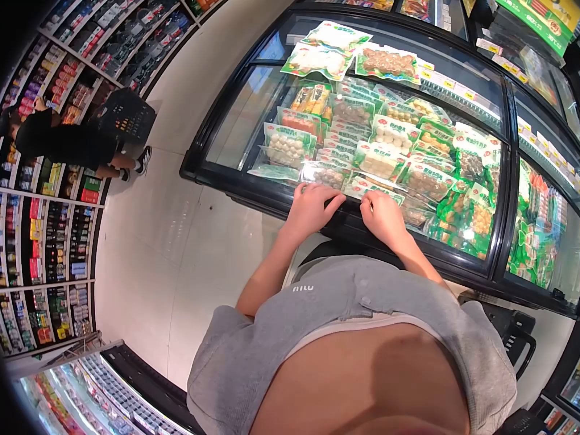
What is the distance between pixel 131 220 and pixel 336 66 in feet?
5.91

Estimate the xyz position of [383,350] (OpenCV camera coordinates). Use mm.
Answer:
(80, 119, 160)

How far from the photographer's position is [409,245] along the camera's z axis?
35.6 cm

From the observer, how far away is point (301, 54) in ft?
1.74

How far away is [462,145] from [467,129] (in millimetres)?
110

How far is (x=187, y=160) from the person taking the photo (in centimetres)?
59.4

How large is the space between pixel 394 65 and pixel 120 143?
2205 mm

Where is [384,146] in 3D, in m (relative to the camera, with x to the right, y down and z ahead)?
(0.346, -0.270, 0.750)

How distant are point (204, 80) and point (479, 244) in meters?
2.33

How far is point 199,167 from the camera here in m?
0.61

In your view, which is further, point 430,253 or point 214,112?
point 214,112

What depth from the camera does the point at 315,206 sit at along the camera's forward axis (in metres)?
0.41

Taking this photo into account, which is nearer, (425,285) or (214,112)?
(425,285)

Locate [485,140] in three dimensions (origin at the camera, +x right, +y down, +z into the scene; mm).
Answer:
(806, -343, 622)

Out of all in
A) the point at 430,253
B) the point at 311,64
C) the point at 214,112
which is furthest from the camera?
the point at 214,112

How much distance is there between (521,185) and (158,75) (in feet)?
9.04

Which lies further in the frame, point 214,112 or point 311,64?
point 214,112

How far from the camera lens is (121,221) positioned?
1.55 m

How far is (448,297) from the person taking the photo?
20.1 cm

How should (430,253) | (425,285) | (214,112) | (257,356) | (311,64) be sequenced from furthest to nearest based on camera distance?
(214,112) → (311,64) → (430,253) → (425,285) → (257,356)

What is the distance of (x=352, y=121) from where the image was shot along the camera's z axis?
825 mm

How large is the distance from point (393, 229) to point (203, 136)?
0.57 metres

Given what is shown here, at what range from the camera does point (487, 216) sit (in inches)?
25.21
